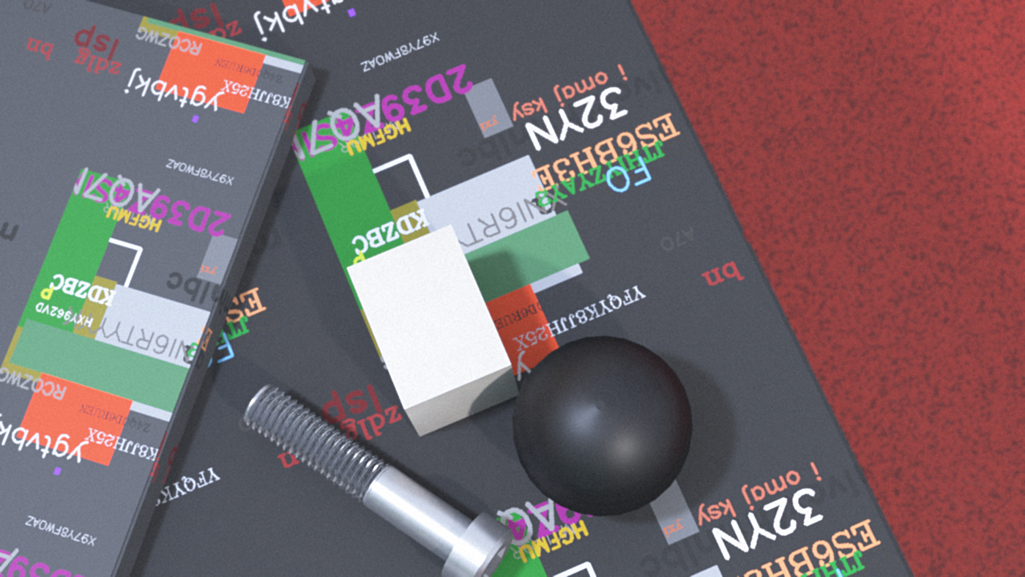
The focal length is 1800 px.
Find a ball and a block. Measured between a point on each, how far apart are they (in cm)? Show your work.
Ball: pixel (602, 425), depth ≈ 53.8 cm
Block: pixel (434, 330), depth ≈ 56.6 cm
Gap in the image plane ≈ 5.8 cm
Depth gap = 56.6 − 53.8 = 2.8 cm
Distance = √(gap in the image plane² + depth gap²) = √(5.8² + 2.8²) = 6.4 cm
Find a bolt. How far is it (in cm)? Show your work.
Position in the image: (381, 487)
Opposite edges: (244, 412), (498, 565)
Size in the image = √((498 − 244)² + (565 − 412)²) = 297 px
True size ≈ 9.7 cm
Depth = focal length × true size ÷ size in the image = 1800 × 9.7 ÷ 297 = 58.8 cm
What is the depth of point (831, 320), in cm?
132.1
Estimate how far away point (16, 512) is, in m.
0.584
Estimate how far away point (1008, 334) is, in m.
1.309
